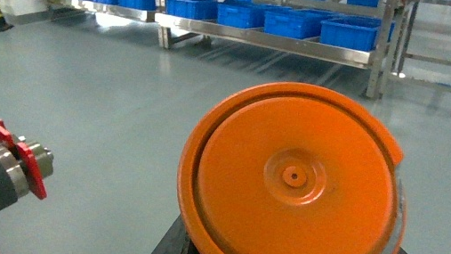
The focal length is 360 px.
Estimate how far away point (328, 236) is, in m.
0.064
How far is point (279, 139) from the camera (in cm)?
6.8
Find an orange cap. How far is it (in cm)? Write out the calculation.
Pixel: (287, 190)
Edges: (189, 140), (388, 240)
Size in the image = √((388 - 189)² + (240 - 140)²) = 223 px
Actual size ≈ 4.1 cm
Distance = focal length × actual size / size in the image = 360 × 4.1 / 223 = 6.6 cm
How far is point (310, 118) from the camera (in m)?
0.069
